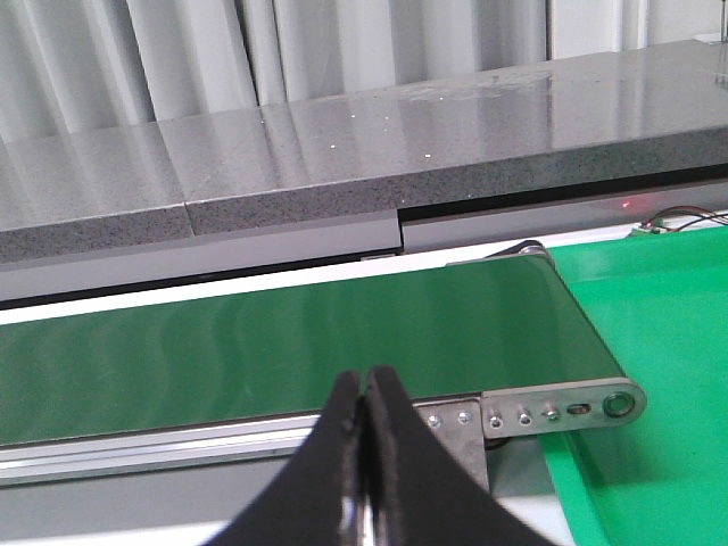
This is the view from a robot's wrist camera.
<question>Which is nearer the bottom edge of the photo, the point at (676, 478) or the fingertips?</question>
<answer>The point at (676, 478).</answer>
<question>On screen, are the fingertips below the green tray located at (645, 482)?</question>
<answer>No.</answer>
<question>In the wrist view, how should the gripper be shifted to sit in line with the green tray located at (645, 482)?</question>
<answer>Right 0.152m; down 0.151m.</answer>
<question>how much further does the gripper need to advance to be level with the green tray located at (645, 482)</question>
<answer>About 0.150m.</answer>
